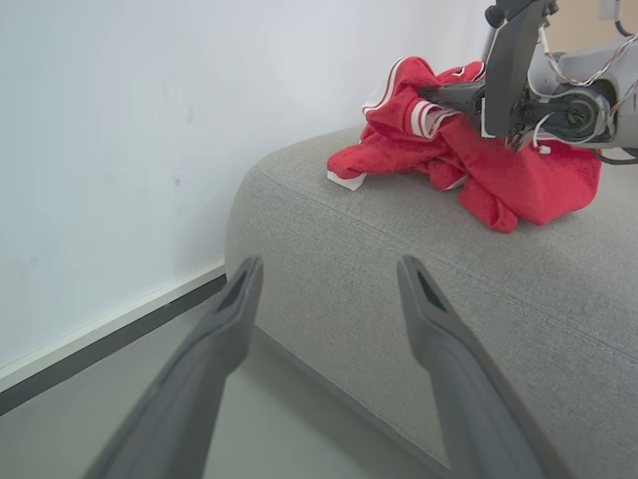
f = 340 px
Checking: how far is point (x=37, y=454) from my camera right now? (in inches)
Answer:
15.6 in
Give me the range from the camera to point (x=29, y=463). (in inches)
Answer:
15.2 in
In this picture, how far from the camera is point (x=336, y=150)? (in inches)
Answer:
17.9 in
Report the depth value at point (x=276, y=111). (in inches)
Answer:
24.4 in
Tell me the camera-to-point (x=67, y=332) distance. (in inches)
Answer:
18.5 in
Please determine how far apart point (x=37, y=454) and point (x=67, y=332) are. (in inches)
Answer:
6.1 in
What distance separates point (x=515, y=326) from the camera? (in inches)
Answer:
11.1 in
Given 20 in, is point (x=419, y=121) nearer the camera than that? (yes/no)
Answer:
yes
